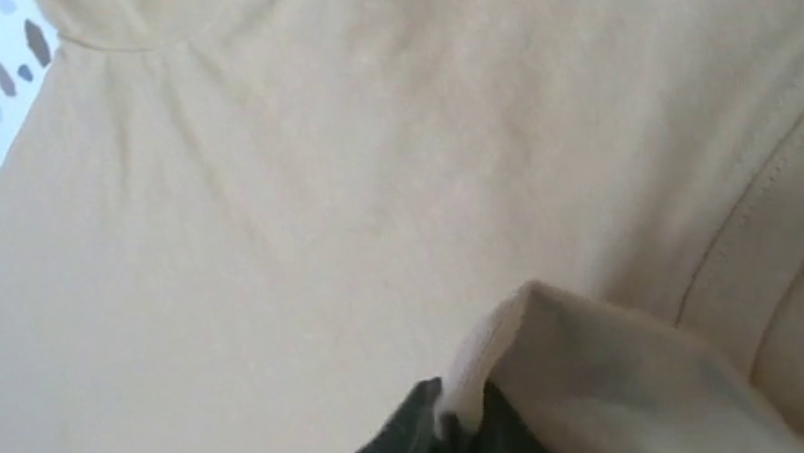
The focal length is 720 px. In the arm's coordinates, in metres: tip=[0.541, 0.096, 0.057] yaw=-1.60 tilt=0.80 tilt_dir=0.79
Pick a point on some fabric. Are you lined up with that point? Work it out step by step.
Fabric: pixel (350, 106)
Going straight down, the gripper lands at: (553, 337)
Offset right in the image ≈ -0.063 m
Offset up in the image ≈ 0.053 m
Image right, in the arm's axes = (cos(yaw), sin(yaw)) = (cos(-1.60), sin(-1.60)) = (-0.029, -1.000)
Image up, in the arm's axes = (-sin(yaw), cos(yaw)) = (1.000, -0.029)
Move = offset right * image right + offset up * image up = -0.063 * (-0.029, -1.000) + 0.053 * (1.000, -0.029) = (0.055, 0.061) m
Target = tip + move = (0.541, 0.096) + (0.055, 0.061) = (0.596, 0.157) m
Length of the move = sqrt(0.055^2 + 0.061^2) = 0.082 m
Lined up (within 0.02 m)? 0.082 >= 0.02, so no
